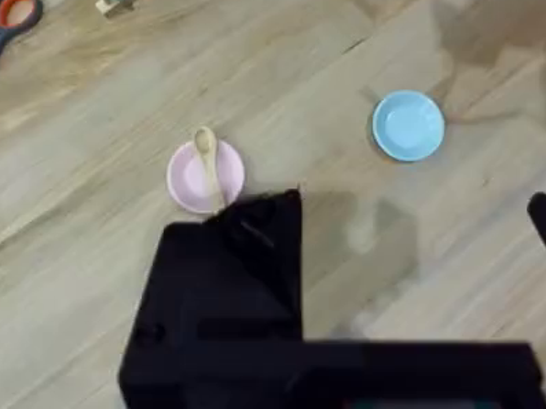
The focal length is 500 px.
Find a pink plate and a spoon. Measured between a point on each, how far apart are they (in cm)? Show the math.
Pink plate: pixel (186, 179), depth ≈ 52.5 cm
Spoon: pixel (204, 138), depth ≈ 52.7 cm
Gap across the image ≈ 4.7 cm
Depth gap = 52.7 - 52.5 = 0.2 cm
Distance = √(gap across the image² + depth gap²) = √(4.7² + 0.2²) = 4.7 cm
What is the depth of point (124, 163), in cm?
52.7
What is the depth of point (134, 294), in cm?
51.0
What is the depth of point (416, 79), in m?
0.57
